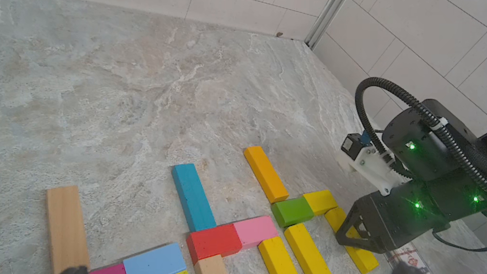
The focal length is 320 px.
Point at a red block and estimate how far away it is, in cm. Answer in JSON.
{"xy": [212, 242], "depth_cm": 36.9}
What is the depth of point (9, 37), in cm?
45.3
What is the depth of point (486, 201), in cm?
34.5
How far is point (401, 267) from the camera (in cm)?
8.7
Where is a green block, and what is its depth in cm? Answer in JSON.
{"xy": [291, 211], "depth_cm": 45.8}
